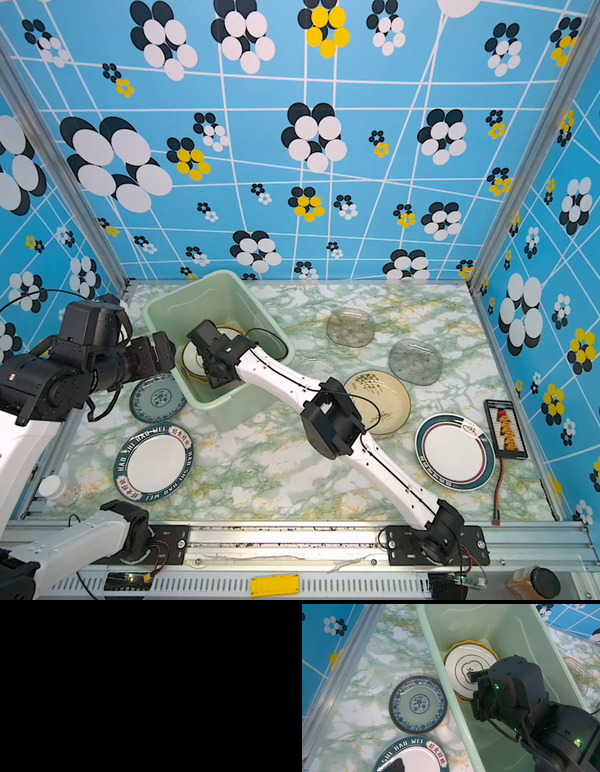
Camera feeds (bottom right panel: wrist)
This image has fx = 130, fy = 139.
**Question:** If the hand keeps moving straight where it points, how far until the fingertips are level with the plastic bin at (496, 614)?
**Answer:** Roughly 35.5 centimetres ahead of the tips.

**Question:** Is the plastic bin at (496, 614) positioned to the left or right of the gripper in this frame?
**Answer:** Pretty sure it's right.

